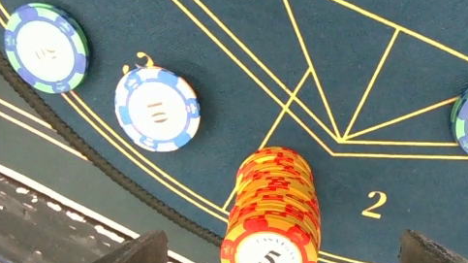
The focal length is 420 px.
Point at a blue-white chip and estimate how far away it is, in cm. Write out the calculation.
Location: (156, 101)
Edge pixels: (115, 109), (199, 109)
Size in the image = 199 − 115 = 84 px
Actual size ≈ 4.1 cm
Depth = focal length × actual size ÷ size in the image = 420 × 4.1 ÷ 84 = 20.5 cm
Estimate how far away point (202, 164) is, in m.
0.230
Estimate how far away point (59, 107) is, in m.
0.223
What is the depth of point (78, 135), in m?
0.230
